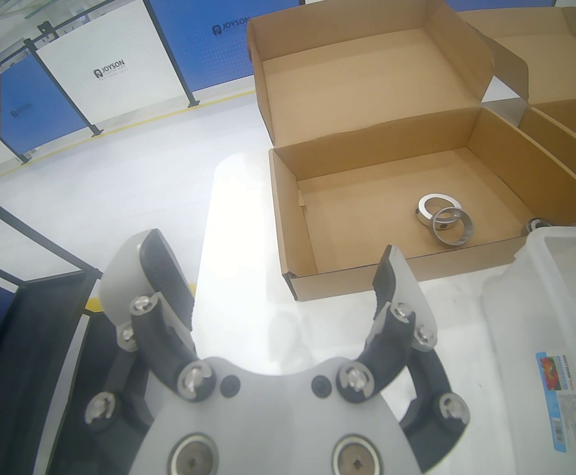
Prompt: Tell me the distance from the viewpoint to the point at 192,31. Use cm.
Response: It's roughly 206.0 cm from the lens.

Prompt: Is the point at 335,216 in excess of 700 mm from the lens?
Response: nope

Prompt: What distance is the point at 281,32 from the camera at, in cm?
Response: Close to 35.4 cm.

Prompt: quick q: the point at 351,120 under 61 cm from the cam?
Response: yep

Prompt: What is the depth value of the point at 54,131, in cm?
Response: Approximately 281.9 cm.

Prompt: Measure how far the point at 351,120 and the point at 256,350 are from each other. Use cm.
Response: 33.4 cm

